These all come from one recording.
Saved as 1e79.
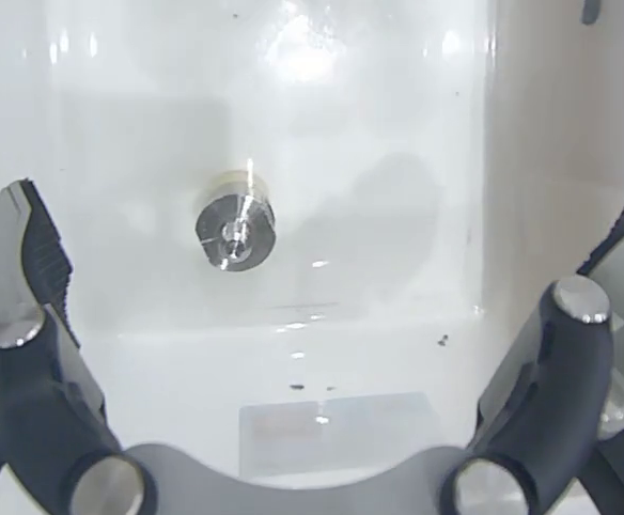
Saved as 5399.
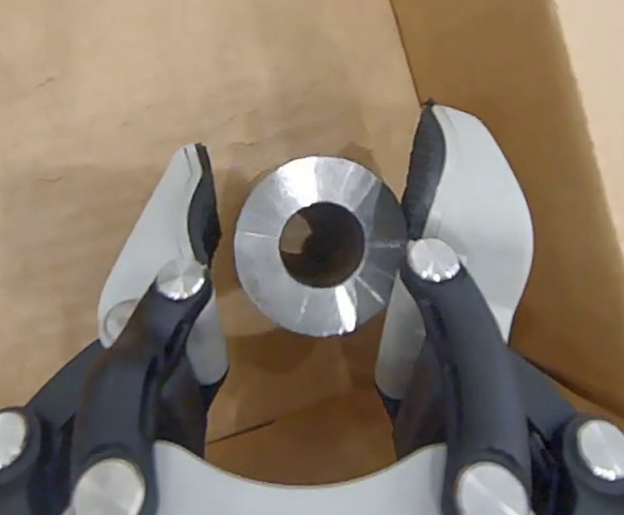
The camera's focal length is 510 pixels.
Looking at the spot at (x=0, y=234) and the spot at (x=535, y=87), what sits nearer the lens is the spot at (x=535, y=87).
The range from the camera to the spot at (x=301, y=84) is 15.3 cm.
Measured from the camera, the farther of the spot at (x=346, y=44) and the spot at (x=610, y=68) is the spot at (x=346, y=44).
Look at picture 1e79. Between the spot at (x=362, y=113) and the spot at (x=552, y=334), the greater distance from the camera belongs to the spot at (x=362, y=113).
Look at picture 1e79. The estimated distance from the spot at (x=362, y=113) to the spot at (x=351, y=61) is 2.1 cm.
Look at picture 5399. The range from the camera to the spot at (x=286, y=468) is 14.9 cm.
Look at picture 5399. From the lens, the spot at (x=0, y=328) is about 15.3 cm away.
